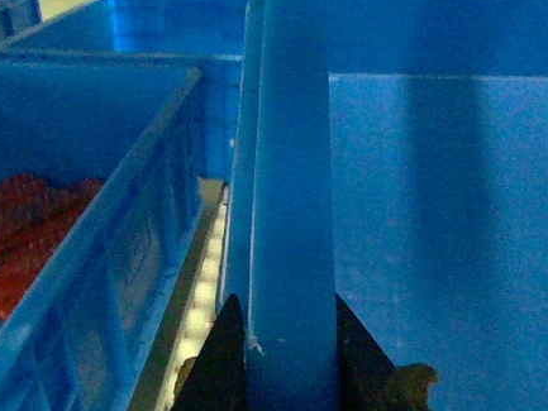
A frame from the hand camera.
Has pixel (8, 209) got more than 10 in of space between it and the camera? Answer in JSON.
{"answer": true}
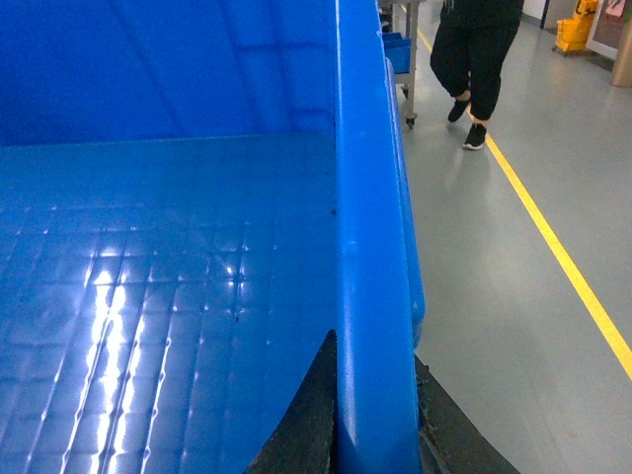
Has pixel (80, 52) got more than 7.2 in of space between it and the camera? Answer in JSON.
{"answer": true}
